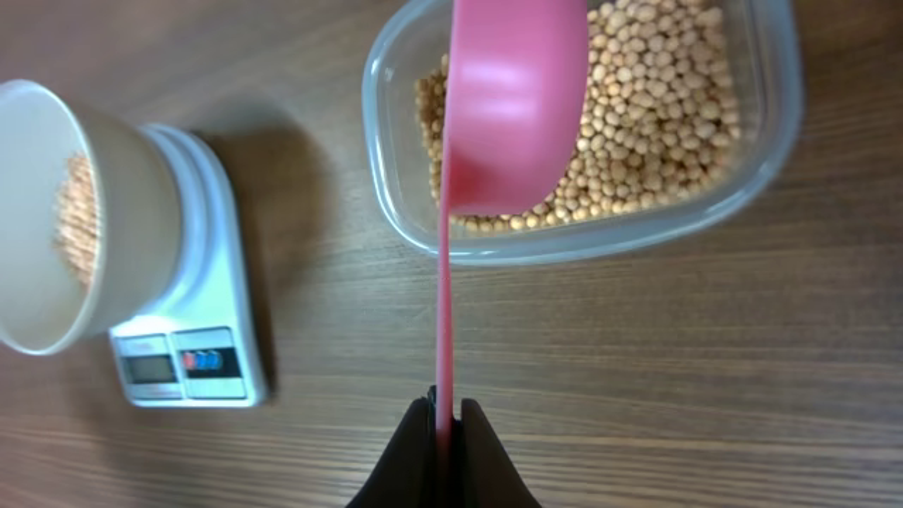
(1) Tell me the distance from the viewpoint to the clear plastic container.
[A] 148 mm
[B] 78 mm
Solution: A
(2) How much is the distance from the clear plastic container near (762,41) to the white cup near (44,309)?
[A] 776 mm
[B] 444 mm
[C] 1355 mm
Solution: B
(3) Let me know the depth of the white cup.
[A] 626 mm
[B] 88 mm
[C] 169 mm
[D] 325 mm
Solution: D
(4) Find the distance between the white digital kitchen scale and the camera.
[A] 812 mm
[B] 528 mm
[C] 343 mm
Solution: C
